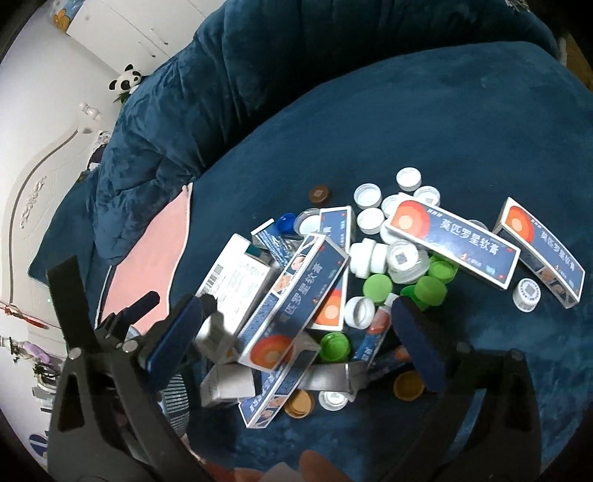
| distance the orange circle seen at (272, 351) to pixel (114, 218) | 61.4 cm. |
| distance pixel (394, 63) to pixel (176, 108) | 41.2 cm. |
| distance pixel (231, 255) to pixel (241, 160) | 25.1 cm. |
